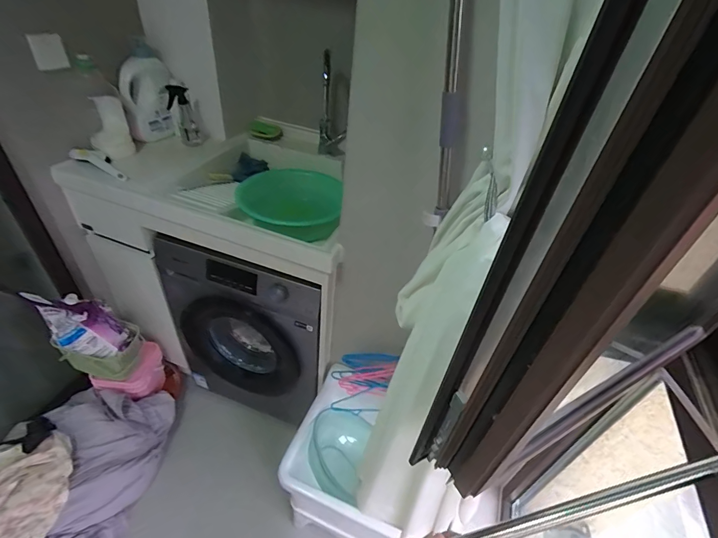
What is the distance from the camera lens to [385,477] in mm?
649

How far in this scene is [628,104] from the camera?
0.189 m

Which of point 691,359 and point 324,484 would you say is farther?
point 324,484

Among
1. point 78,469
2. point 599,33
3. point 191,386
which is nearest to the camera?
point 599,33

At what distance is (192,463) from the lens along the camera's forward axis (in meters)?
1.371

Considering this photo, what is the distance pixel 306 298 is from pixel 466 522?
897 mm

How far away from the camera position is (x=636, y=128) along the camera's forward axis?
0.192 m

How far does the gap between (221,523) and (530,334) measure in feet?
4.598

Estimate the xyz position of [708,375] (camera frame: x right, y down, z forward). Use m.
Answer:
(0.582, 0.177, 0.621)

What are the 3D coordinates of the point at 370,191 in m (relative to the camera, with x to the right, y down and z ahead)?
(0.032, -0.216, 1.041)

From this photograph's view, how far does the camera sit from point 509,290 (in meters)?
0.287

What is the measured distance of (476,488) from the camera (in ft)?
1.364

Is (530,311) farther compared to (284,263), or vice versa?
(284,263)

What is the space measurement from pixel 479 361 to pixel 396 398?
0.268 meters

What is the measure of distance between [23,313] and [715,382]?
6.846 feet

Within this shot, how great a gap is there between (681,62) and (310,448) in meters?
1.168

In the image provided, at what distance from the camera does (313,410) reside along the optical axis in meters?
1.126

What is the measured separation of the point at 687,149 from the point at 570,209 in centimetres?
6.2

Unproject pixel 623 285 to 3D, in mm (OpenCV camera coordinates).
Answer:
(154, 9, 217)

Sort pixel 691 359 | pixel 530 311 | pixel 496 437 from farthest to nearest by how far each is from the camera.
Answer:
pixel 691 359 > pixel 496 437 > pixel 530 311

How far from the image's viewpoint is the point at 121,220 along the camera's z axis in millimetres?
1130

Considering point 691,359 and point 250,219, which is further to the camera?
point 250,219

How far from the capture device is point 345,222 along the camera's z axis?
1120 millimetres
